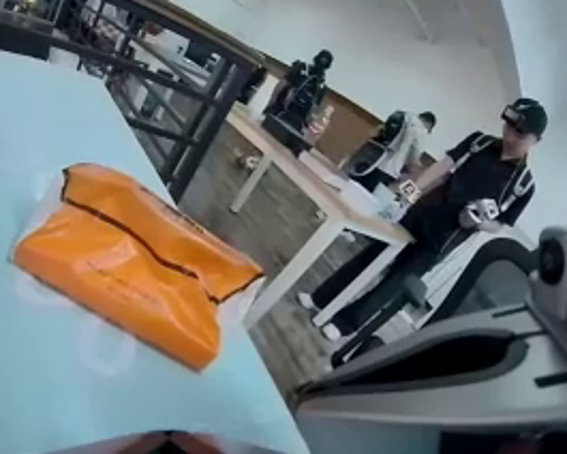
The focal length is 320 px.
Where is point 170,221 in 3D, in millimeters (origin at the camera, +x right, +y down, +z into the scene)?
(-72, -5, 200)

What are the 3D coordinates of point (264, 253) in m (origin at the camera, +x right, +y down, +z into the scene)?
(-0.135, 0.193, 2.387)

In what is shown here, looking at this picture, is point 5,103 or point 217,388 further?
point 5,103

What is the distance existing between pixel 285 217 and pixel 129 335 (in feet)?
10.469

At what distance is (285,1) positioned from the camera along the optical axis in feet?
17.548

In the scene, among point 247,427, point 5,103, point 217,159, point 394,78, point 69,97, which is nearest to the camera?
point 247,427

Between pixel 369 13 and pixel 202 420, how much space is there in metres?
5.682

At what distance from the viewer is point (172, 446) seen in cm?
8.4

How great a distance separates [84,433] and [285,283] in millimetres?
1231

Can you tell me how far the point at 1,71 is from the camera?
15.50 inches

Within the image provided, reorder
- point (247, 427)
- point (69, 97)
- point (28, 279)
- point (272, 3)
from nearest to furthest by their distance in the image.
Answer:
point (28, 279)
point (247, 427)
point (69, 97)
point (272, 3)

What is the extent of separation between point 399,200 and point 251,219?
4.982ft

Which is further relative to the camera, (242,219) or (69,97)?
(242,219)

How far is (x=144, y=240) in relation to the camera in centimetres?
19.8

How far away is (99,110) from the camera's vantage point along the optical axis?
489mm

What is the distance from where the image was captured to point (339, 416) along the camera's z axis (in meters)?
0.110

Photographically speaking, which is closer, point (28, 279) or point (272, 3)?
point (28, 279)

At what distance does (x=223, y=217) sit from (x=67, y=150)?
83.91 inches

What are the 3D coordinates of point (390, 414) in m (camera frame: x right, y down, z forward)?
(0.039, 0.060, 0.101)

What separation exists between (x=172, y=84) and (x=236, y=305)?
110.8cm

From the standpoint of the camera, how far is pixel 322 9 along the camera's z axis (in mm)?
4996

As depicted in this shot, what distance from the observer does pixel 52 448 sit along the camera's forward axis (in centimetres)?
10.5

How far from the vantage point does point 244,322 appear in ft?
4.687
